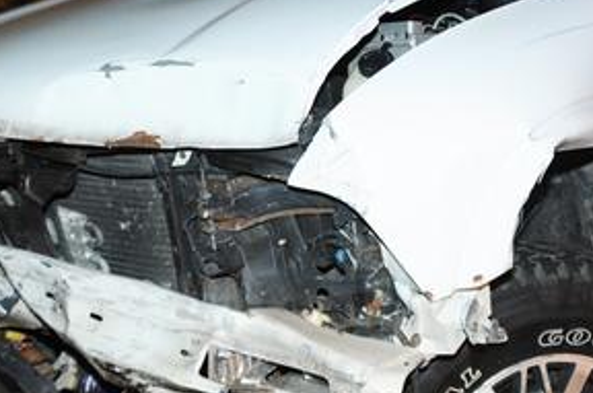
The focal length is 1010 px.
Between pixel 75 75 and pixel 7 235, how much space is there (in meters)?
0.41

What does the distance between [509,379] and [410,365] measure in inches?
14.5

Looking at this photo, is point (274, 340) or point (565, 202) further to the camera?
point (565, 202)

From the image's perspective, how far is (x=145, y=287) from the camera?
6.70 feet

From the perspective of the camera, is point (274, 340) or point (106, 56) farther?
point (106, 56)

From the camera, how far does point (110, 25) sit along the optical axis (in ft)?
8.45

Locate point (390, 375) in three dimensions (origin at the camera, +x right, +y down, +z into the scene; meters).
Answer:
(0.17, 0.33, 1.88)

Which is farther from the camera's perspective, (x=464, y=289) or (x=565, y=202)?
(x=565, y=202)

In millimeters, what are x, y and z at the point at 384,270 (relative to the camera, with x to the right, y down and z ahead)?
(177, 149, 2057)

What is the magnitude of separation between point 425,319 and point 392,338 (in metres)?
0.09

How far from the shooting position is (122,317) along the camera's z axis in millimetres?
2034

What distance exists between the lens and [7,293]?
2.26 m

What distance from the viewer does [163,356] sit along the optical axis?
6.55 ft

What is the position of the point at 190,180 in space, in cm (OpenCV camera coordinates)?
(-23, -4, 215)

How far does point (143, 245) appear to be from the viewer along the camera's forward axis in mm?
2209

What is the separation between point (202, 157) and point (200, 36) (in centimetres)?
35

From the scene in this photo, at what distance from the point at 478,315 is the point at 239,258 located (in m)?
0.50

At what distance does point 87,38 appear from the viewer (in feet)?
8.18

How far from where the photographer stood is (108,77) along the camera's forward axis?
2.19 metres

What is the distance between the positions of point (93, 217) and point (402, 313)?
748 millimetres

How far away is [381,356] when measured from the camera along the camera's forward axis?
6.28ft
